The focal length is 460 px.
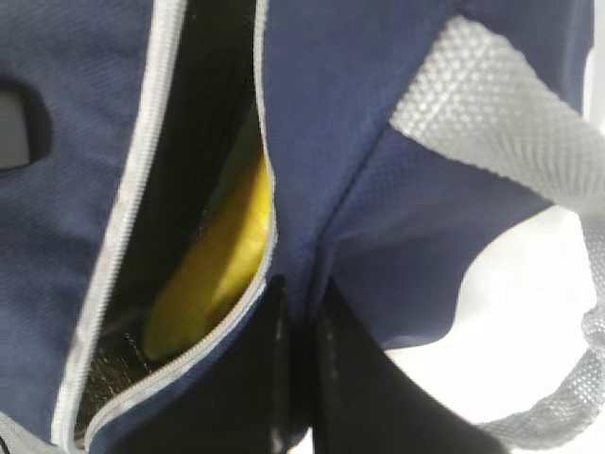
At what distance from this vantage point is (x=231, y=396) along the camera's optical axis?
0.226ft

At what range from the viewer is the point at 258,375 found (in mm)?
75

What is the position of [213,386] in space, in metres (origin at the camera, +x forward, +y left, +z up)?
(0.072, 0.014, -0.027)

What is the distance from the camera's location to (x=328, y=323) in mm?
91

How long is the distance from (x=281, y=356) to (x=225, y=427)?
0.072ft

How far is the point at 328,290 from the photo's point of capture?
106 mm

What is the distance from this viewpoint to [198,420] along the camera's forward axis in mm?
62

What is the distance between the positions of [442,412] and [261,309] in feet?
0.14

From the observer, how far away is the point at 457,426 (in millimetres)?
61

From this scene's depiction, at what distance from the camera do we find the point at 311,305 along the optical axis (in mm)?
101

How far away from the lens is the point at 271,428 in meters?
0.06

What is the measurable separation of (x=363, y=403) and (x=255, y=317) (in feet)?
0.11

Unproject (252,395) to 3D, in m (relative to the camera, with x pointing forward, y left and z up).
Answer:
(0.069, 0.008, -0.028)

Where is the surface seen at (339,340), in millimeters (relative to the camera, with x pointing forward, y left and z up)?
(86, -6, -24)

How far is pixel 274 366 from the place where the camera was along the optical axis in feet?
0.26

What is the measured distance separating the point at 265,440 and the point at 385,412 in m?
0.02
